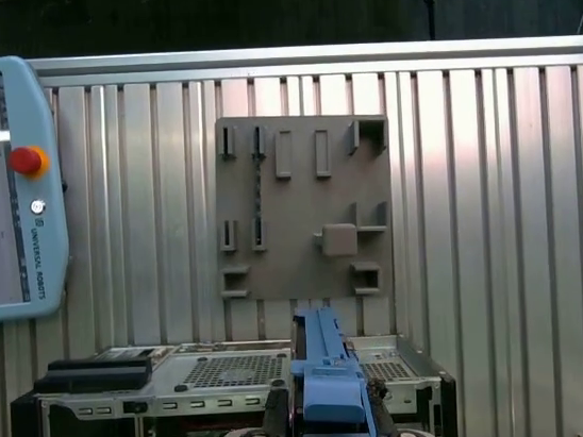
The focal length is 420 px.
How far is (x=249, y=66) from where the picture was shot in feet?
1.703

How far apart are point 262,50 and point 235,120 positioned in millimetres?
93

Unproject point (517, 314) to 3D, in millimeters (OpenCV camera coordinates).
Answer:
(276, 117, 501)

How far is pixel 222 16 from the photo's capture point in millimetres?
1352

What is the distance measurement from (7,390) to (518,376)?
62.3 centimetres

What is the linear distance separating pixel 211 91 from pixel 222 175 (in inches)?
4.09

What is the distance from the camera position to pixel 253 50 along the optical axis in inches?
20.35

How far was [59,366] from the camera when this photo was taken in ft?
1.207

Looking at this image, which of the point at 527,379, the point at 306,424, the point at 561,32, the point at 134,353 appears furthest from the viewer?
the point at 561,32

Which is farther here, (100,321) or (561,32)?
(561,32)

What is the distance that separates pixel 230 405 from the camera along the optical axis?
33.1 cm

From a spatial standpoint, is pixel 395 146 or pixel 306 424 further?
pixel 395 146

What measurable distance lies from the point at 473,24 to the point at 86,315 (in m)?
1.395

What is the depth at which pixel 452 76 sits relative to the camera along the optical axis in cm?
51.4

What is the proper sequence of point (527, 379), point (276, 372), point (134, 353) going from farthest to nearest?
point (527, 379) > point (134, 353) > point (276, 372)

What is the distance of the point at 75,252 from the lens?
508 millimetres

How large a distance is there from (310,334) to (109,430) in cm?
40.5

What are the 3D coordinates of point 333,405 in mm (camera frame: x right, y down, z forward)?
(12, 55, 120)

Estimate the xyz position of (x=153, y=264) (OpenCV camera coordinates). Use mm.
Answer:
(-166, 55, 506)

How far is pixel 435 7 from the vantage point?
4.435 feet

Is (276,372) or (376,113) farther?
(376,113)

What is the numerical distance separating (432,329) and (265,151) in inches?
11.51

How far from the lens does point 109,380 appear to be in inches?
13.85
